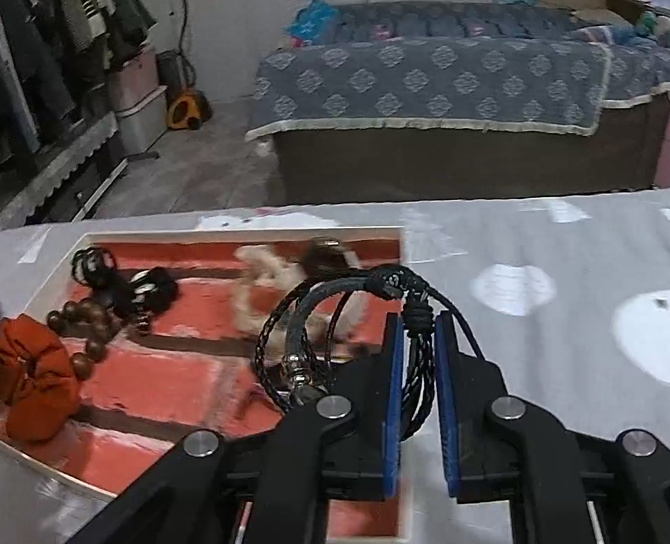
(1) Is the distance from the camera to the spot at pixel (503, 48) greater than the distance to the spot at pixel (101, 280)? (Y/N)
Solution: Y
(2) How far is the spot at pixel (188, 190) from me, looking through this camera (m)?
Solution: 2.18 meters
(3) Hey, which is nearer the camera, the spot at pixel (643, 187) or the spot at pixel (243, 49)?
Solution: the spot at pixel (643, 187)
